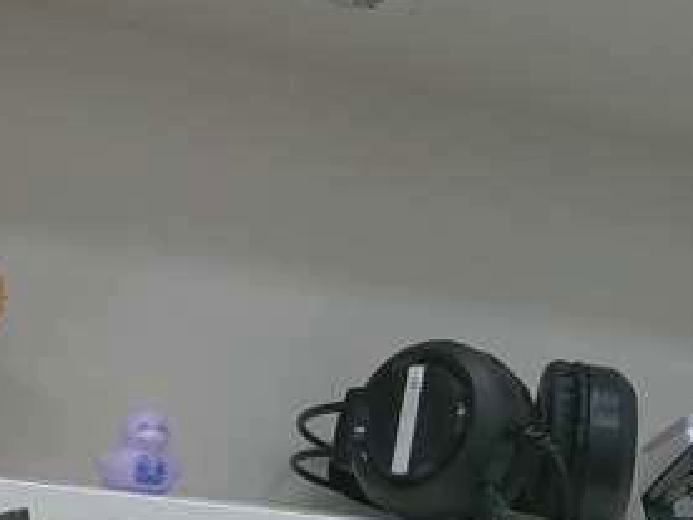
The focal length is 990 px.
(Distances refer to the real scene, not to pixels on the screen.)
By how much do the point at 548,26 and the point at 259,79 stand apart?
0.204 m

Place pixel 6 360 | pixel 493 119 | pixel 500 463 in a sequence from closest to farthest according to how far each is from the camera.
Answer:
pixel 500 463 < pixel 6 360 < pixel 493 119

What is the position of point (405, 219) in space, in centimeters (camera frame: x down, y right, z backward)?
(-3.0, 4.3, -75.1)

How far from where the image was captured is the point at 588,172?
0.818 meters

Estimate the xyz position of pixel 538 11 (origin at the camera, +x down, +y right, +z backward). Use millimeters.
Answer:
(-158, 120, -652)

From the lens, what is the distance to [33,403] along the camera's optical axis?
2.057 ft

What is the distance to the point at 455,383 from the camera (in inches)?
20.47

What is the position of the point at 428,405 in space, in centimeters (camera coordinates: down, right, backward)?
(7.7, 4.2, -52.2)

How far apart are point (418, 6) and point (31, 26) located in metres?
0.265

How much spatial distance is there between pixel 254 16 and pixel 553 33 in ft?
0.652

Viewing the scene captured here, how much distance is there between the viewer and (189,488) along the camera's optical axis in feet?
2.142

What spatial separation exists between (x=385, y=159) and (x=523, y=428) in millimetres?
306

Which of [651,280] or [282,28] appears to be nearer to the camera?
[282,28]

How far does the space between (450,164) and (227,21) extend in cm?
20.7

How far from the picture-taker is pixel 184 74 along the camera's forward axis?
0.707 metres

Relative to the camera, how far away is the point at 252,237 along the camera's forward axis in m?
0.704

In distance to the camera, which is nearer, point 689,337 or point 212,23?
point 212,23

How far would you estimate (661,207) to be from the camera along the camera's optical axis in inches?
32.98

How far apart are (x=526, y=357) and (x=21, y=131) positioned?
0.407 m

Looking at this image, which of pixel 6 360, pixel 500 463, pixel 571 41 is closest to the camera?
pixel 500 463

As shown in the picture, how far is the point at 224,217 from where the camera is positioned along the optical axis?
700 millimetres

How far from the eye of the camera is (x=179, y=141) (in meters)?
0.698
